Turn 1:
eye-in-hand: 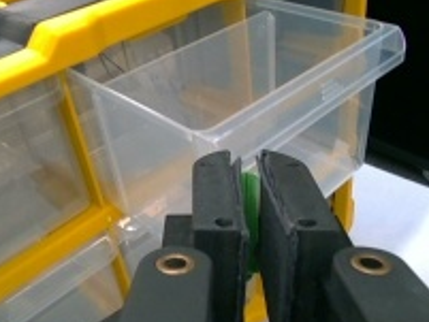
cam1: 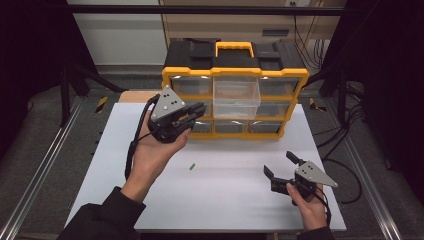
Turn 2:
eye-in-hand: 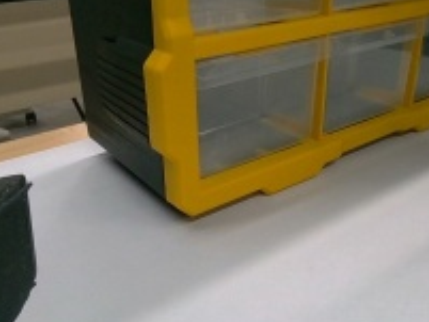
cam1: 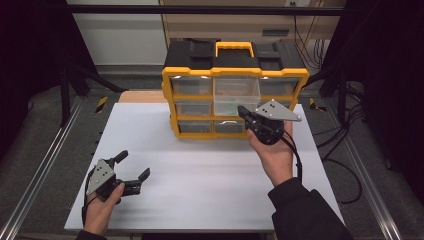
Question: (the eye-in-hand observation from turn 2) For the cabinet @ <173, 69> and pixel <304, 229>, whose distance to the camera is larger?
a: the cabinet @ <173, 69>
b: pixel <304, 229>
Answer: b

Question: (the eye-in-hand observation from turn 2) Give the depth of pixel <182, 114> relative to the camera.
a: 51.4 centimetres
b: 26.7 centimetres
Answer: b

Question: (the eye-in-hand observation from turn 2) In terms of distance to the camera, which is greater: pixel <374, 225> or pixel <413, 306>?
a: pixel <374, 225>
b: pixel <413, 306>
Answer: a

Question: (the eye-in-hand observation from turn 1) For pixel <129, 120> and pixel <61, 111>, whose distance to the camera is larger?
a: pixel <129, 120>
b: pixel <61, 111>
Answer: b

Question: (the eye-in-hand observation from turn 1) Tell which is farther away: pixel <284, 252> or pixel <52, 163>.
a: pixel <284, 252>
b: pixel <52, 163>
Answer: b

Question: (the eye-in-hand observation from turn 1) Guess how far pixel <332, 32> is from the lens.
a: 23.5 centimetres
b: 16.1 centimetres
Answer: a

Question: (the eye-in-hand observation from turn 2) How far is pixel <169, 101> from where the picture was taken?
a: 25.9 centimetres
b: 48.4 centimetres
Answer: a

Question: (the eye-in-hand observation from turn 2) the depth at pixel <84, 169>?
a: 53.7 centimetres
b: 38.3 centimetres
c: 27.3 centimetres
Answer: b

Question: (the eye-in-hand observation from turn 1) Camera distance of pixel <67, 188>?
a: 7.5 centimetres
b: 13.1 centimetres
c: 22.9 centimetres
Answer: c

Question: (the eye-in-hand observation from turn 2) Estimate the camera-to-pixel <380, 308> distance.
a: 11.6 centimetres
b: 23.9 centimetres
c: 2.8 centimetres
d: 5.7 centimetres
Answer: b

